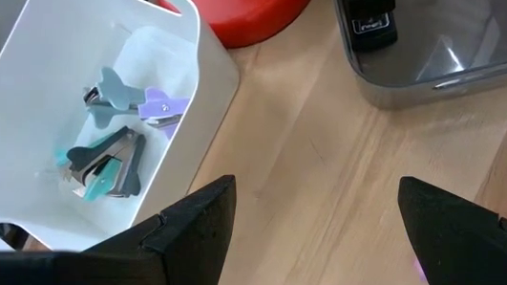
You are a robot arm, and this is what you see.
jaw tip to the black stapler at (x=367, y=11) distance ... 15.1 centimetres.
